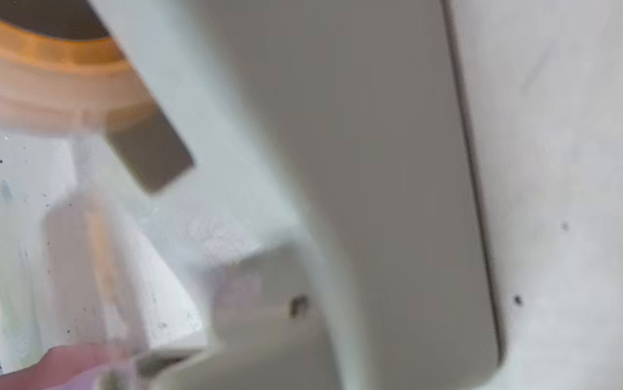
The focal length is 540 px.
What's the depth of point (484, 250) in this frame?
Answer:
77 mm.
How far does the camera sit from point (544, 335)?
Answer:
69 mm.
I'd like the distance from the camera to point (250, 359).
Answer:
66 mm.
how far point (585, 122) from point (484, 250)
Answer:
24 mm.
